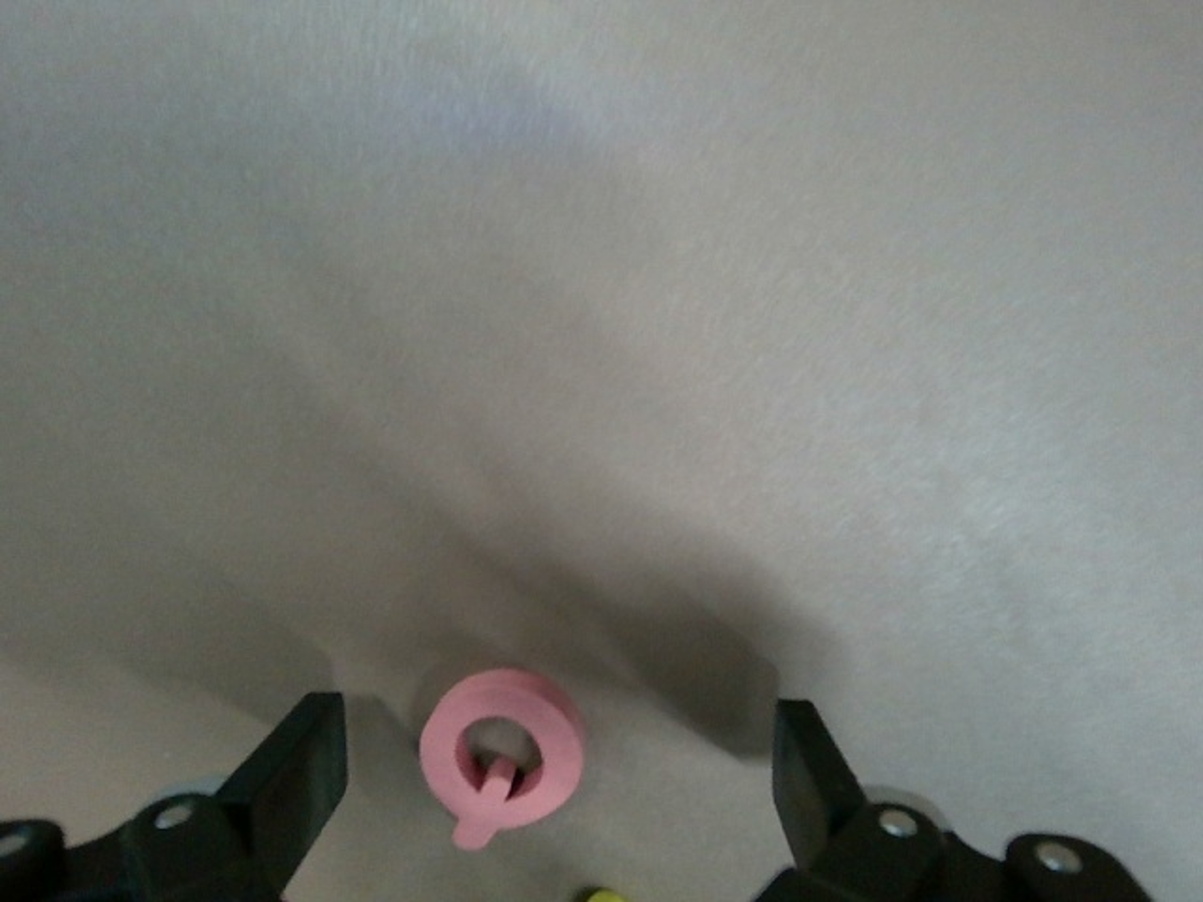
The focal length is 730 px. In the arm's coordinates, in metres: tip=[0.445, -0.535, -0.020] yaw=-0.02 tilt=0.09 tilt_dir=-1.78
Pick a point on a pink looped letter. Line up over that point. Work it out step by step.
Pink looped letter: at (500, 752)
Spot straight below the gripper: (561, 734)
Offset right in the image ≈ -0.012 m
Offset up in the image ≈ 0.002 m
Image right, in the arm's axes = (cos(yaw), sin(yaw)) = (cos(-0.02), sin(-0.02)) = (1.000, -0.020)
Image up, in the arm's axes = (-sin(yaw), cos(yaw)) = (0.020, 1.000)
Move = offset right · image right + offset up · image up = -0.012 · (1.000, -0.020) + 0.002 · (0.020, 1.000) = (-0.012, 0.002) m
Target = tip + move = (0.445, -0.535) + (-0.012, 0.002) = (0.433, -0.533) m
Length of the move = √((-0.012)² + 0.002²) = 0.012 m
Already lined up (within 0.02 m)? 0.012 < 0.02, so yes
